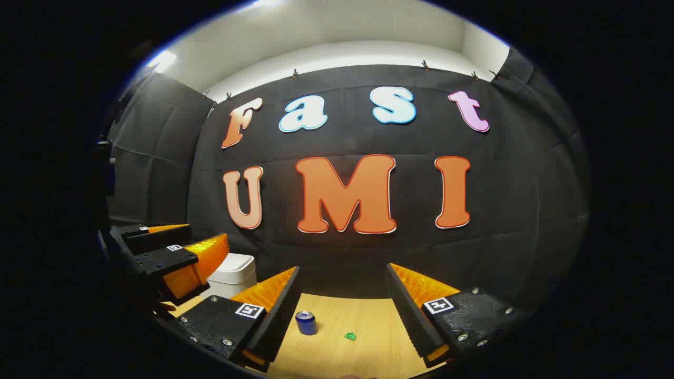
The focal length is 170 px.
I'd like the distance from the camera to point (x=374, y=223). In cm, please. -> ~58.9 centimetres
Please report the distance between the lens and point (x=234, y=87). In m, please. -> ~0.794 metres
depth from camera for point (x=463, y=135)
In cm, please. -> ~54.4 centimetres
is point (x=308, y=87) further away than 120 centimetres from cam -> no
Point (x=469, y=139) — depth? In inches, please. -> ~21.1 inches
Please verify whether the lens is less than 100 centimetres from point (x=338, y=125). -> yes
